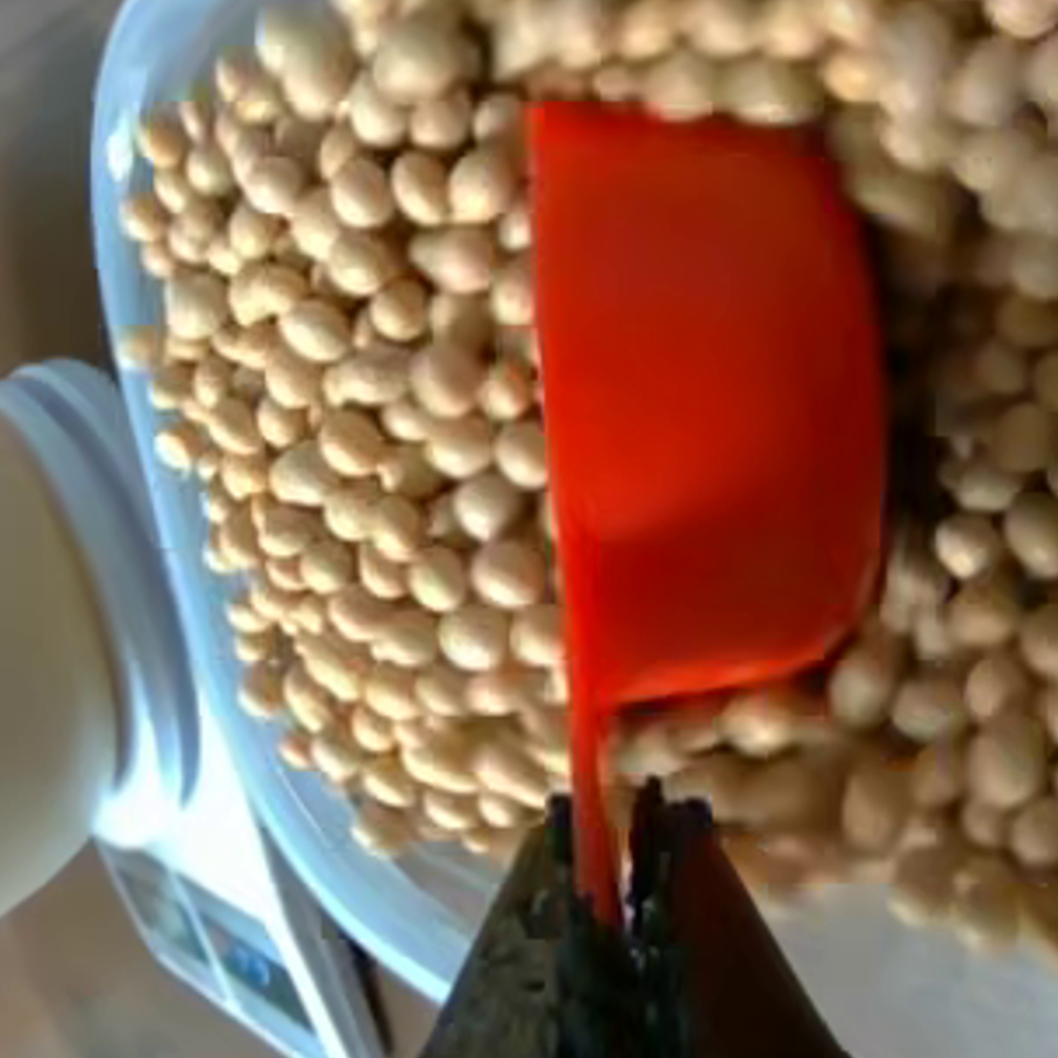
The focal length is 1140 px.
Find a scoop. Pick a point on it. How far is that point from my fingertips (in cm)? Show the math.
Where the fingertips would meet: at (587, 916), depth ≈ 9.5 cm
Scoop: at (714, 385), depth ≈ 9.0 cm
Forward = object depth − fingertip depth = 9.0 − 9.5 = -0.5 cm
Right of the fingertips ≈ 1.0 cm
Down from the fingertips ≈ -4.4 cm
Total distance = √(forward² + right² + down²) = √((-0.5)² + 1.0² + (-4.4)²) = 4.5 cm
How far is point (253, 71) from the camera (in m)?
0.116
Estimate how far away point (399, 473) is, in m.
0.122
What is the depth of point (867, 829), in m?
0.102
